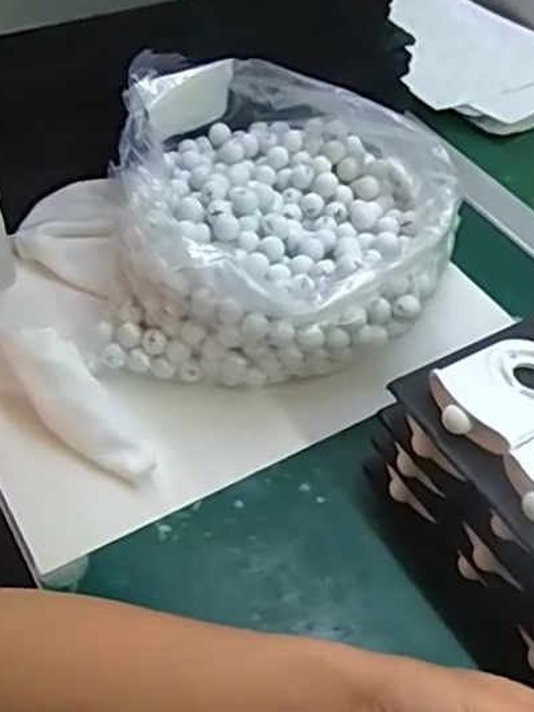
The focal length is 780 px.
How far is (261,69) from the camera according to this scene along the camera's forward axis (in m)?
0.57

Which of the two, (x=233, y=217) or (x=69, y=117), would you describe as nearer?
(x=233, y=217)

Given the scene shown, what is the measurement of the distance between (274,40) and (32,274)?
0.29 meters

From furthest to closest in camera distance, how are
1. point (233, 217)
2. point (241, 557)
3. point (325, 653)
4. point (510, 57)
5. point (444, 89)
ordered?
point (510, 57), point (444, 89), point (233, 217), point (241, 557), point (325, 653)

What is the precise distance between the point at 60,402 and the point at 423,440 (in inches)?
8.57

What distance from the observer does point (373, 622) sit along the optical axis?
1.387ft

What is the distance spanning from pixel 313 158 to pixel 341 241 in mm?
80

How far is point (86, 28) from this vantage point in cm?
53.4

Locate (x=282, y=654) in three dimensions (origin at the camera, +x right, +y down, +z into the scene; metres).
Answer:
(0.007, 0.135, 0.343)

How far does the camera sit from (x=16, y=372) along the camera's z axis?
47.9 centimetres

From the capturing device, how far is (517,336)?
0.45 m

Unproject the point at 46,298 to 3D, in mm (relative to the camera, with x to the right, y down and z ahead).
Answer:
(-159, -41, 566)

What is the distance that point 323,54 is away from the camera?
73.4 cm

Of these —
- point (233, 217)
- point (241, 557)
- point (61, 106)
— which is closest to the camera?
point (241, 557)

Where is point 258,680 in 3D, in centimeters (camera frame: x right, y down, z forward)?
(-0.4, 14.5, 33.9)

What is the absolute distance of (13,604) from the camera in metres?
0.36

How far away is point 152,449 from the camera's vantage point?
474 millimetres

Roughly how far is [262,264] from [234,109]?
166 mm

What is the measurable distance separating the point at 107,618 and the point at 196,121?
1.200 feet

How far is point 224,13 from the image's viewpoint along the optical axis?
0.60 meters

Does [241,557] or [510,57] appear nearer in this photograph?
[241,557]

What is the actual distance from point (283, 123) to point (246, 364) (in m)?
0.20

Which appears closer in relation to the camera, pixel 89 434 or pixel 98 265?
pixel 89 434
